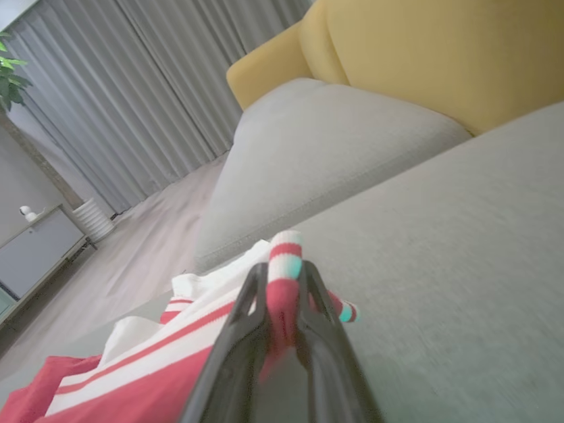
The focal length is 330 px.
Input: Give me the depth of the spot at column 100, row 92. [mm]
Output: 3537 millimetres or so.
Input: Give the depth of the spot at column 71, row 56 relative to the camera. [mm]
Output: Approximately 3399 millimetres.
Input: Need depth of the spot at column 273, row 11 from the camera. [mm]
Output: 3316 millimetres.
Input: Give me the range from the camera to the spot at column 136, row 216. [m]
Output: Approximately 3.274 metres.
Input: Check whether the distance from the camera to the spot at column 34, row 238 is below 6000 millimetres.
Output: Yep
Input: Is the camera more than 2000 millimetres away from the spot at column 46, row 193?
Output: Yep
